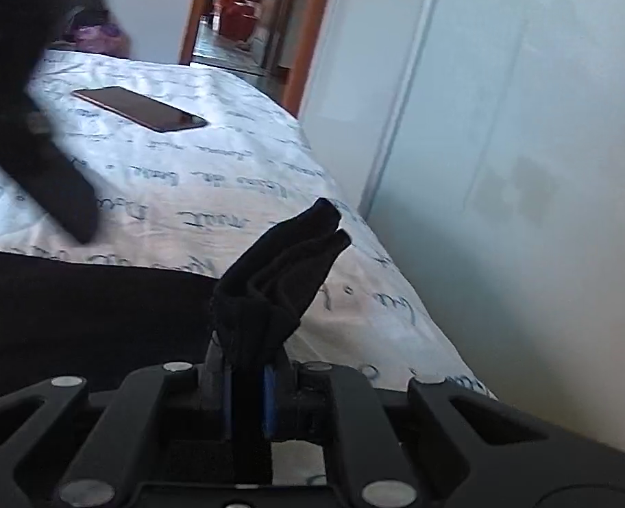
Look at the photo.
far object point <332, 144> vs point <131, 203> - point <332, 144>
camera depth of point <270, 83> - 397.8cm
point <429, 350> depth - 25.4cm
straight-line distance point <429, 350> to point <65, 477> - 21.9cm
